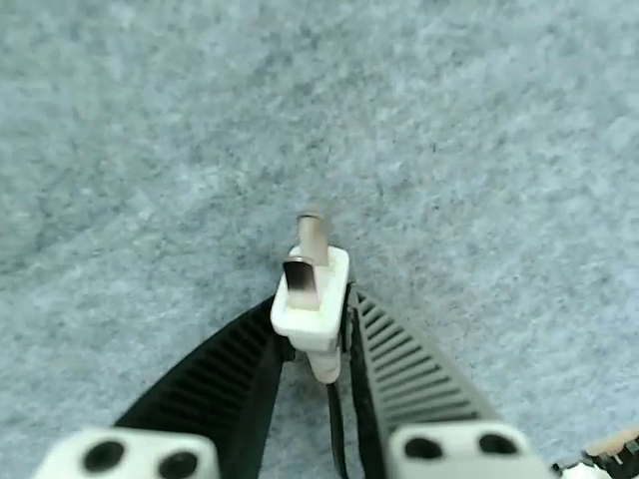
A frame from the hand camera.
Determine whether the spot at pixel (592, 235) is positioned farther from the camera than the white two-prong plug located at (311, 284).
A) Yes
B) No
A
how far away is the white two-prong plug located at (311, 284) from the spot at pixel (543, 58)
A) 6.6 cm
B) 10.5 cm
A
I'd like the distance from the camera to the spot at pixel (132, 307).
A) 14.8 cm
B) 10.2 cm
B
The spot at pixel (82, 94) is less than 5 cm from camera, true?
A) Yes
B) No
B
